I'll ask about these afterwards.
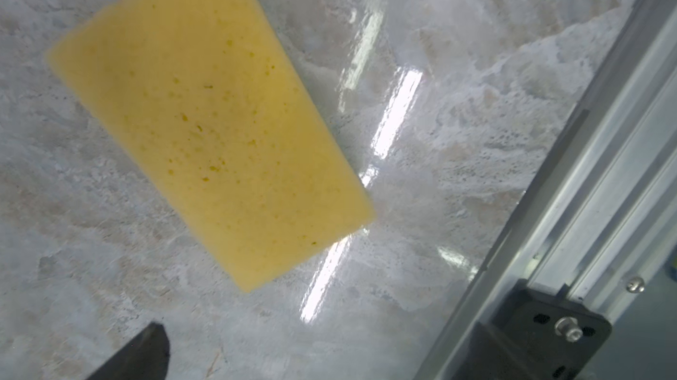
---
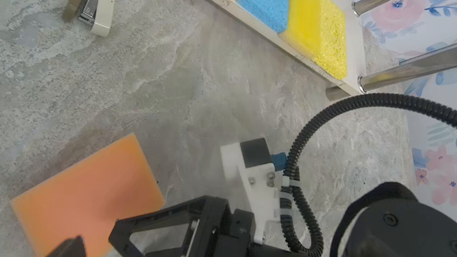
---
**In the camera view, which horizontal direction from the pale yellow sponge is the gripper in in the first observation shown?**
right

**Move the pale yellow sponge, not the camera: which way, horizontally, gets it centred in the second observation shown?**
left

